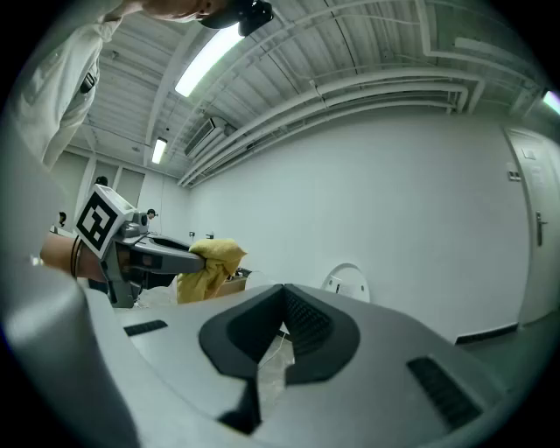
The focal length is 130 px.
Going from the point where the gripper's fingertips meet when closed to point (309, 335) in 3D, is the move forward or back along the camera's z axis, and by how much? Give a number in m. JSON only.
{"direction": "back", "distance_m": 0.038}

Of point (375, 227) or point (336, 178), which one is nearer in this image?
point (375, 227)

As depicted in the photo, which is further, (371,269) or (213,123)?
(213,123)

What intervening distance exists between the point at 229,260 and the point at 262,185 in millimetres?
1677

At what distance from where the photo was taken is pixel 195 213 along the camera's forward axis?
3077mm

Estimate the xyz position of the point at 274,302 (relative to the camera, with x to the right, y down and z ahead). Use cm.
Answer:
(-0.6, 6.1, 9.0)

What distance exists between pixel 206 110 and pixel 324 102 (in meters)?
1.62

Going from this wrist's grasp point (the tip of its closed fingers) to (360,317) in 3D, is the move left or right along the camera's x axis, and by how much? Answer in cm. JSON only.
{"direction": "right", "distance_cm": 4.8}

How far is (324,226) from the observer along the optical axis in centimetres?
118.2

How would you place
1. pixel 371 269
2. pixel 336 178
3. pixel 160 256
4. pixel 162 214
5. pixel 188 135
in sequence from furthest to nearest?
1. pixel 162 214
2. pixel 188 135
3. pixel 336 178
4. pixel 371 269
5. pixel 160 256

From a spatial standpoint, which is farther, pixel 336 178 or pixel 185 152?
pixel 185 152

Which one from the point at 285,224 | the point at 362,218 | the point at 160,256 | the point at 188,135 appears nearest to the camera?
the point at 160,256

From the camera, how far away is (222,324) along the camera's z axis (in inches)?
2.01

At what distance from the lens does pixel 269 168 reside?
176.0 cm

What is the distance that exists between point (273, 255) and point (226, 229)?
1068mm

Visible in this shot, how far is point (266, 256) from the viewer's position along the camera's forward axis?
1515 millimetres

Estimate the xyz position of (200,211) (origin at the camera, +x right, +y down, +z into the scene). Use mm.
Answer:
(-1931, -220, 2884)

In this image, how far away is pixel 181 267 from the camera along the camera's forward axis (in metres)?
0.15

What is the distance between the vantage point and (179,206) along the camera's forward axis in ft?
11.33

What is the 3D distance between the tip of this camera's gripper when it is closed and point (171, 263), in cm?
14.5

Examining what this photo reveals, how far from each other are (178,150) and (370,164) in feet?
11.47

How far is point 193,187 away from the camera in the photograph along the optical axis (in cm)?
359.7

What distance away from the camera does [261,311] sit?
0.08 meters

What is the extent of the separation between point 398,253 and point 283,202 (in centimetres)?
120.3

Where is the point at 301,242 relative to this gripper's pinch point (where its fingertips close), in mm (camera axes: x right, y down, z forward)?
(201, 167, 1182)

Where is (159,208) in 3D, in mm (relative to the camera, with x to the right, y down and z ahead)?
(-3534, -343, 3042)

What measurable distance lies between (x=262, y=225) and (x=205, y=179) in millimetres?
2508
